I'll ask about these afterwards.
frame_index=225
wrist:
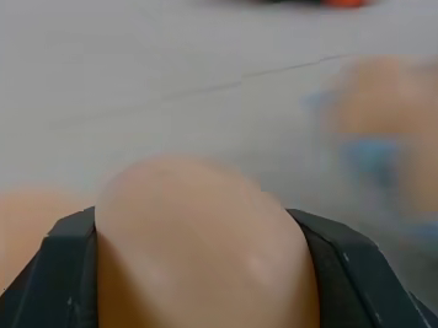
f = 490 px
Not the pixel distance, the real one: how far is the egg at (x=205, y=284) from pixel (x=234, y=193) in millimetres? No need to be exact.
In the real scene, the egg at (x=205, y=284) and pixel (x=234, y=193) are separated by 19 millimetres, point to point.
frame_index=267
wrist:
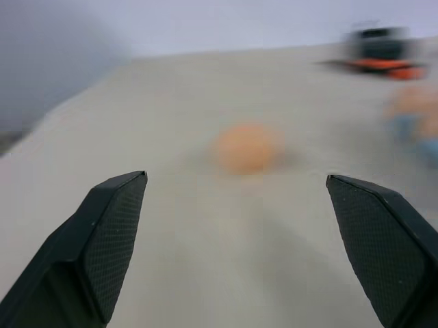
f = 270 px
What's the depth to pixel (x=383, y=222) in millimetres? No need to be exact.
Pixel (x=383, y=222) has a depth from the camera of 69 millimetres.
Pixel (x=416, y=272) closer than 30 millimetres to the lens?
no
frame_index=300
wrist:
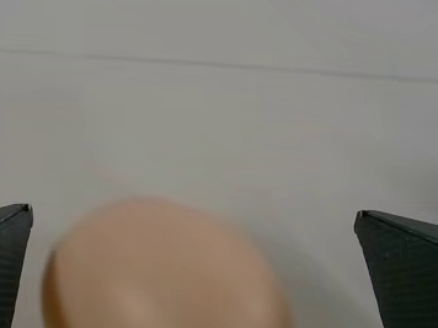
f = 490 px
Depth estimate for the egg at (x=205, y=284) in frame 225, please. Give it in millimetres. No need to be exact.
The depth of the egg at (x=205, y=284) in frame 225 is 75 millimetres.
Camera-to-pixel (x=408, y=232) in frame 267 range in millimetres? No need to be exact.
Measured from the camera, pixel (x=408, y=232) in frame 267 is 61 millimetres away.
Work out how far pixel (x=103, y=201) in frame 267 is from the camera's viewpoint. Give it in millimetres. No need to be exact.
Seen from the camera, pixel (x=103, y=201) in frame 267 lies at a depth of 69 millimetres.
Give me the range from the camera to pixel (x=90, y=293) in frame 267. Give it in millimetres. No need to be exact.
The z-distance from the camera to pixel (x=90, y=293) in frame 267 is 60 millimetres.
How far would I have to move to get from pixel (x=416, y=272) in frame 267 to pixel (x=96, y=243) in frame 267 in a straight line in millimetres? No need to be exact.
The actual distance between pixel (x=416, y=272) in frame 267 and pixel (x=96, y=243) in frame 267 is close to 72 millimetres.
